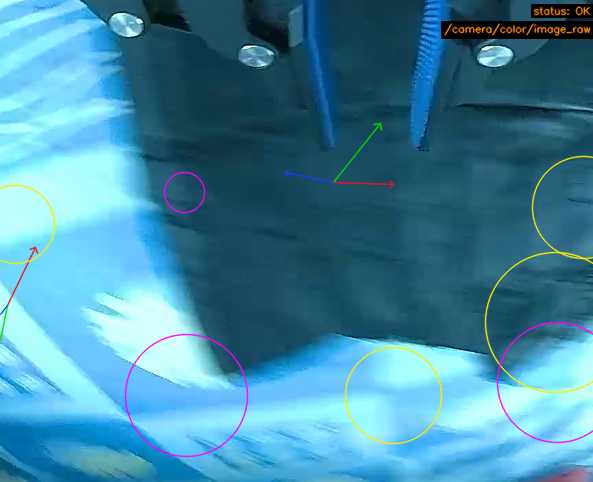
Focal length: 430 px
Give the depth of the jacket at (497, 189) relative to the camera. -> 20.9 centimeters
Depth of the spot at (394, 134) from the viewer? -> 18.7 centimeters
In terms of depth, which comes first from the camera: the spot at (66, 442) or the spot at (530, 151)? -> The spot at (530, 151)
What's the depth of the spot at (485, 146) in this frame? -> 19.1 centimeters
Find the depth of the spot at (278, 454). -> 43.6 centimeters
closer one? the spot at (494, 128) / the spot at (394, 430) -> The spot at (494, 128)
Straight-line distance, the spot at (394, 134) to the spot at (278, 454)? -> 38.9 centimeters
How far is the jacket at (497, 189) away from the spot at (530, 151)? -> 2.8 centimeters
